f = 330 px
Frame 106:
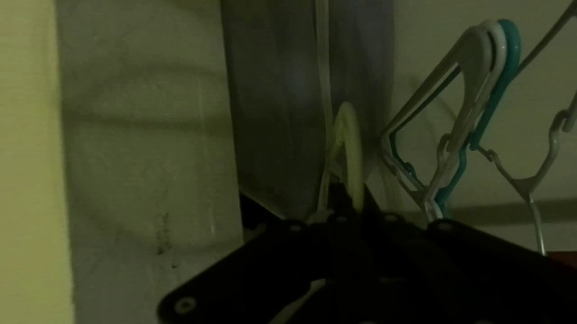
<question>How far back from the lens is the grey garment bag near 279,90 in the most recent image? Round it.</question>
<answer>0.39 m.</answer>
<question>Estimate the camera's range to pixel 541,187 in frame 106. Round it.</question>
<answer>0.54 m.</answer>
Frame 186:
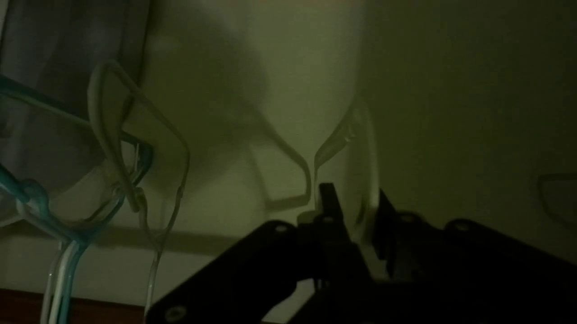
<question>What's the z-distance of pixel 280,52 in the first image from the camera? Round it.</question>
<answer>0.40 m.</answer>
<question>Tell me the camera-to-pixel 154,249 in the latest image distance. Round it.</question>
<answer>0.59 m.</answer>
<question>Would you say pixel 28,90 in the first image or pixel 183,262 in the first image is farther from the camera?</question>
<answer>Pixel 183,262 in the first image.</answer>
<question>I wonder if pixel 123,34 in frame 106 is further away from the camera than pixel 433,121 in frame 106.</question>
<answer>Nope.</answer>
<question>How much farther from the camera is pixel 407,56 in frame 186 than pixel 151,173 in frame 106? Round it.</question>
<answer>0.35 m.</answer>
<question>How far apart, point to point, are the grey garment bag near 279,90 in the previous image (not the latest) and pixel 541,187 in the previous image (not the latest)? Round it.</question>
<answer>0.47 m.</answer>
